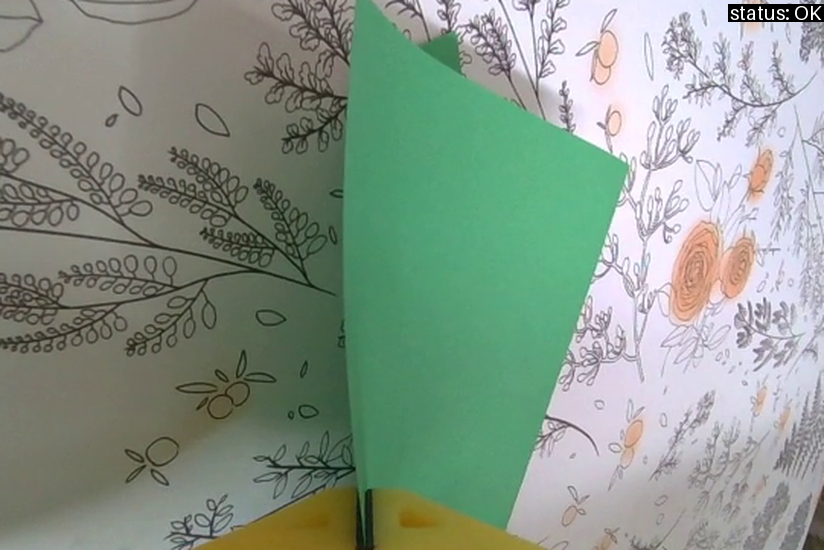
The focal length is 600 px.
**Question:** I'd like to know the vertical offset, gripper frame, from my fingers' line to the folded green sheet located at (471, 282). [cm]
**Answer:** up 1.8

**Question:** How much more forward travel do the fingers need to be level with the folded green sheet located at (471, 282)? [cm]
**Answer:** 4.9

